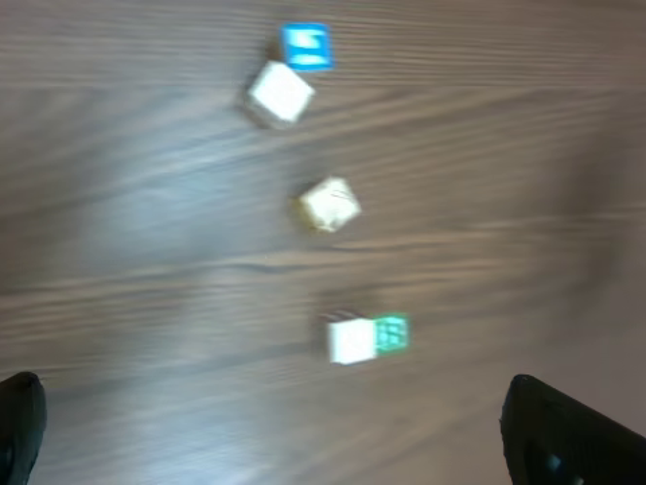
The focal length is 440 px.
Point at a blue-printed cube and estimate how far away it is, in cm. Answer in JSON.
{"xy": [306, 39], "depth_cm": 29.3}
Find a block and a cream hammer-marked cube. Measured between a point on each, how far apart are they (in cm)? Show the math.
Block: at (281, 93), depth: about 29.1 cm
Cream hammer-marked cube: at (329, 202), depth: about 30.9 cm
Offset across the image: about 7.9 cm
Depth offset = 30.9 - 29.1 = 1.8 cm
Total distance = sqrt(offset across the image^2 + depth offset^2) = sqrt(7.9^2 + 1.8^2) = 8.1 cm
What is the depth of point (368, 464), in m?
0.374
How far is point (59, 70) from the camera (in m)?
0.272
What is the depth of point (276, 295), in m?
0.333
